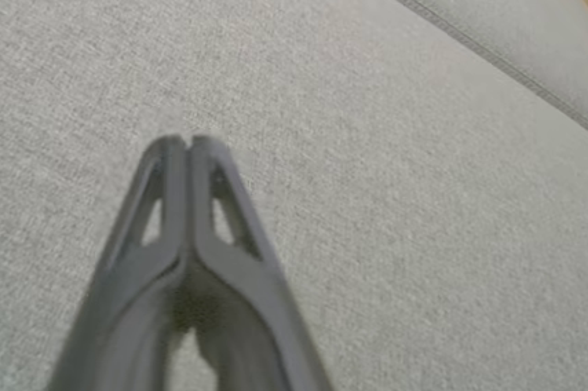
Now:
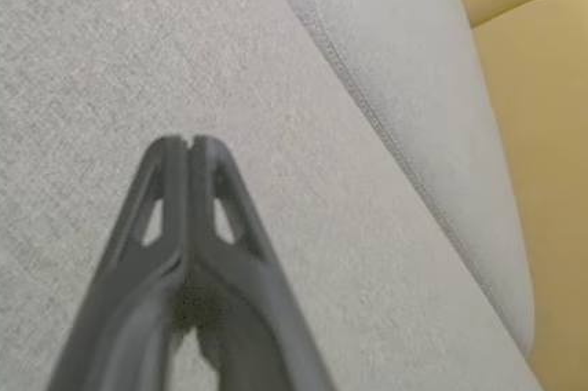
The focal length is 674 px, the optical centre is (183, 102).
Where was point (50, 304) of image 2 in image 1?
[98, 203]
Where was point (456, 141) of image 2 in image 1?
[521, 5]
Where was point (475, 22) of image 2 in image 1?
out of view
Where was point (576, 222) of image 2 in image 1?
out of view
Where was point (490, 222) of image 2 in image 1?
out of view
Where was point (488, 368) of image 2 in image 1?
out of view
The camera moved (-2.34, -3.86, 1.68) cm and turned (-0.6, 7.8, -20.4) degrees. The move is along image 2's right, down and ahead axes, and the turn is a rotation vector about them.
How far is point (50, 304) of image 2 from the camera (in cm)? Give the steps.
Same point in image 1: (98, 203)
Lens distortion: small
Without the rotation = (98, 203) rotated by (0.6, -7.8, 20.4) degrees = (-25, 145)
Shift in y = 145 - 304 = -159 px
Pixels from centre = 145 - 102 = 43 px
Depth = (focal length * move down - pixels from centre * move ahead) / shift = (674 * (-3.86) - 43 * 1.68) / (-159) = (-2601.64 - 72.24) / (-159) = -2673.88 / (-159) = 16.8 cm
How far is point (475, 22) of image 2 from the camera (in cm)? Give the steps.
Same point in image 1: out of view, so can't triangulate
Estimated depth ≈ 169.2 cm
